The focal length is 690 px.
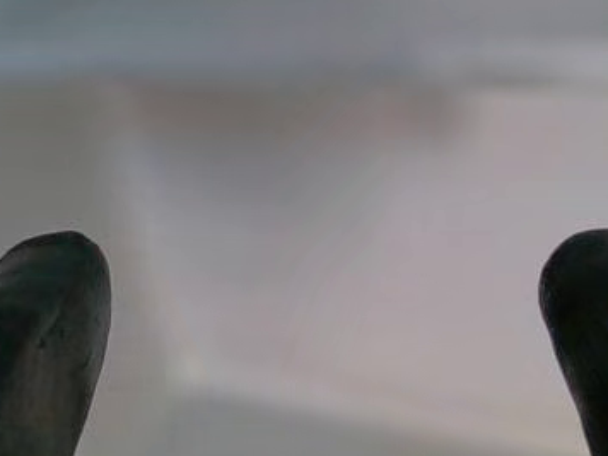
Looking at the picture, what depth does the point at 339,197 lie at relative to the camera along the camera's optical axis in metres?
0.20

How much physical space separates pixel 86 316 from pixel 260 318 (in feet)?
0.55

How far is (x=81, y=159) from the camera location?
0.22 m

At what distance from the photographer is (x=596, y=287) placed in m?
0.09

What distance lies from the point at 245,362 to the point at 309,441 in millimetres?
40

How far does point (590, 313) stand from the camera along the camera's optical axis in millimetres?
88

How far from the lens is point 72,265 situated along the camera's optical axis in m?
0.09

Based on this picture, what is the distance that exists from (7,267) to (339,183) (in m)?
0.12

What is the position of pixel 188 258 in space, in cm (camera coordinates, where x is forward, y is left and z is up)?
(24.3, 4.2, -1.1)

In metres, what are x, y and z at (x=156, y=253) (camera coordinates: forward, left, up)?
(0.246, 0.054, -0.009)

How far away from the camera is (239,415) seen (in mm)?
278

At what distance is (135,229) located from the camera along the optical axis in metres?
0.24

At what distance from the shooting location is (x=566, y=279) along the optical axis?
3.76 inches

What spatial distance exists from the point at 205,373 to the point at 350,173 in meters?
0.13

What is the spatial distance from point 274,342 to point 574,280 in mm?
174

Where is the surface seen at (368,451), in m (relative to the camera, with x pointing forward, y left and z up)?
(0.260, -0.024, -0.085)

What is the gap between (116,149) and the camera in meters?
0.22

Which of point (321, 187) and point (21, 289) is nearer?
point (21, 289)

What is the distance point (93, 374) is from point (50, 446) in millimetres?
17
